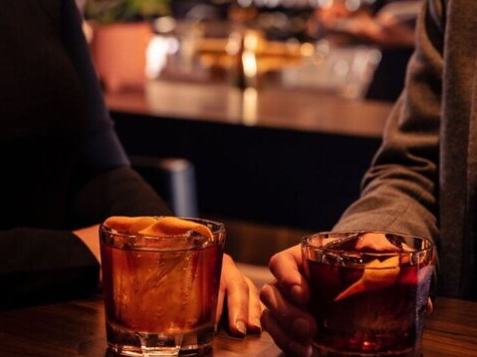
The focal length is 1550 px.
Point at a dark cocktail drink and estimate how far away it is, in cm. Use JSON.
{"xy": [368, 303], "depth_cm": 99.5}
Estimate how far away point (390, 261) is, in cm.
99.7
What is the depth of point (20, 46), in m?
1.437
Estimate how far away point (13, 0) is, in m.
1.451
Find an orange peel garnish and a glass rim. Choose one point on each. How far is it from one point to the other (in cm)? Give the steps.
Orange peel garnish: pixel (156, 226), depth: about 106.3 cm
Glass rim: pixel (366, 252), depth: about 104.3 cm
Gap across the image: about 14.3 cm
Depth gap = 106.3 - 104.3 = 2.0 cm
Straight-line distance = sqrt(gap across the image^2 + depth gap^2) = sqrt(14.3^2 + 2.0^2) = 14.4 cm
